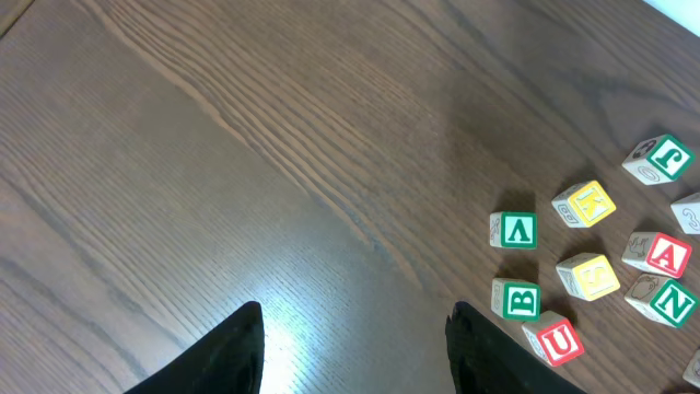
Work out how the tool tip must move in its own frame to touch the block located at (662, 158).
Right: 26.2 cm / down: 2.9 cm / forward: 21.2 cm.
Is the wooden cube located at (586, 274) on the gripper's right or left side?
Right.
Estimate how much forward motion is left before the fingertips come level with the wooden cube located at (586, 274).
16.5 cm.
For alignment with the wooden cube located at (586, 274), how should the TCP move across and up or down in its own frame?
Right: 19.5 cm / down: 11.4 cm.
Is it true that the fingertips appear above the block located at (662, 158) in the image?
No.
